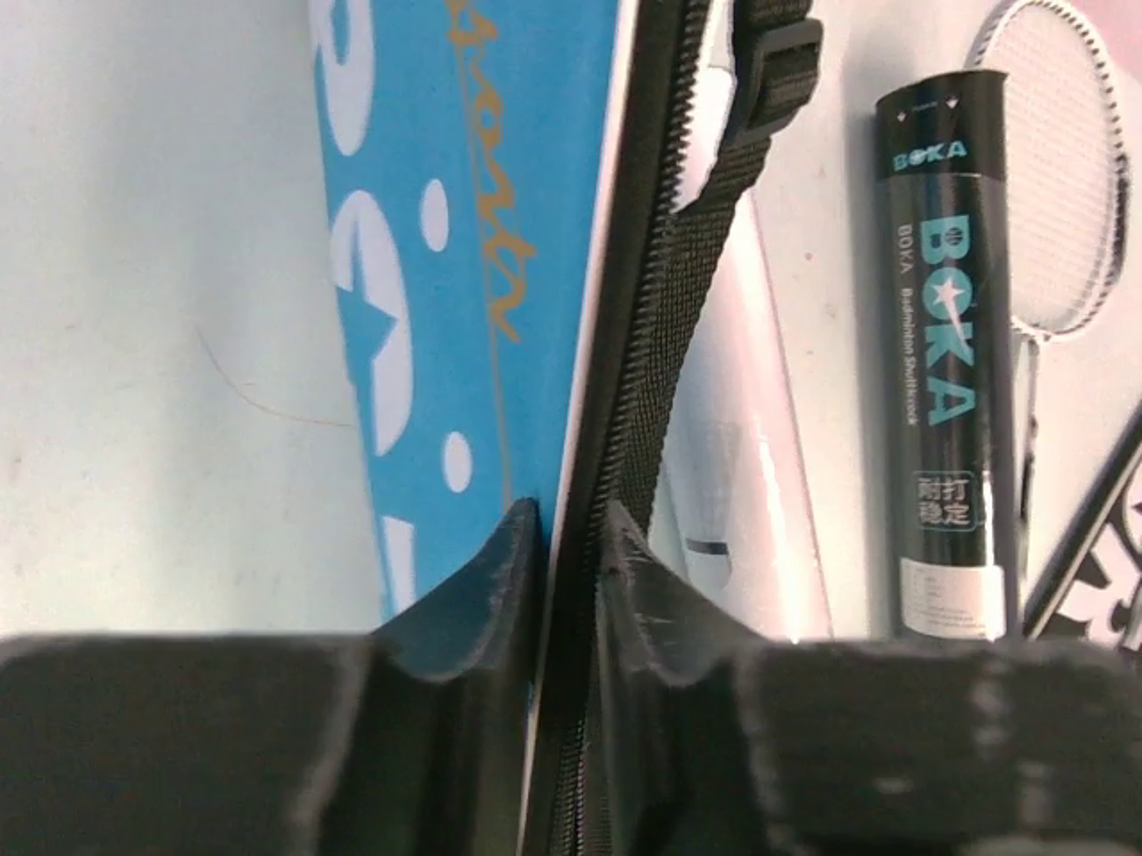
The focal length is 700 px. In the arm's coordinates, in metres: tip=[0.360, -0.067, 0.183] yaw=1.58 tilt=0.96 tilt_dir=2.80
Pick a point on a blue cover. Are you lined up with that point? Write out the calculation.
Blue cover: at (461, 107)
Spot straight below the gripper: (400, 473)
Offset right in the picture ≈ -0.020 m (measured in the arm's xy plane; from this camera angle, the point appears right of the landing spot)
Offset up in the picture ≈ 0.087 m
Picture right, in the arm's axes = (cos(yaw), sin(yaw)) = (cos(1.58), sin(1.58)) = (-0.009, 1.000)
Picture up, in the arm's axes = (-sin(yaw), cos(yaw)) = (-1.000, -0.009)
Move = offset right × picture right + offset up × picture up = -0.020 × (-0.009, 1.000) + 0.087 × (-1.000, -0.009) = (-0.087, -0.021) m
Target = tip + move = (0.360, -0.067) + (-0.087, -0.021) = (0.273, -0.088) m
Length of the move = √((-0.087)² + (-0.021)²) = 0.089 m
Lined up (within 0.02 m)? 0.089 ≥ 0.02, so no
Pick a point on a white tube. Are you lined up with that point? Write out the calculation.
White tube: at (736, 471)
Spot straight below the gripper: (400, 473)
Offset right in the picture ≈ 0.139 m
Offset up in the picture ≈ -0.001 m
Picture right, in the arm's axes = (cos(yaw), sin(yaw)) = (cos(1.58), sin(1.58)) = (-0.009, 1.000)
Picture up, in the arm's axes = (-sin(yaw), cos(yaw)) = (-1.000, -0.009)
Move = offset right × picture right + offset up × picture up = 0.139 × (-0.009, 1.000) + (-0.001) × (-1.000, -0.009) = (0.000, 0.139) m
Target = tip + move = (0.360, -0.067) + (0.000, 0.139) = (0.360, 0.072) m
Length of the move = √(0.000² + 0.139²) = 0.139 m
Lined up (within 0.02 m)? 0.139 ≥ 0.02, so no
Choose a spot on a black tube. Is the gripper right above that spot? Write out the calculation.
Black tube: at (941, 159)
Spot straight below the gripper: (400, 473)
Offset right in the picture ≈ 0.281 m
Offset up in the picture ≈ 0.163 m
Picture right, in the arm's axes = (cos(yaw), sin(yaw)) = (cos(1.58), sin(1.58)) = (-0.009, 1.000)
Picture up, in the arm's axes = (-sin(yaw), cos(yaw)) = (-1.000, -0.009)
Move = offset right × picture right + offset up × picture up = 0.281 × (-0.009, 1.000) + 0.163 × (-1.000, -0.009) = (-0.166, 0.280) m
Target = tip + move = (0.360, -0.067) + (-0.166, 0.280) = (0.194, 0.213) m
Length of the move = √((-0.166)² + 0.280²) = 0.326 m
Lined up (within 0.02 m)? 0.326 ≥ 0.02, so no
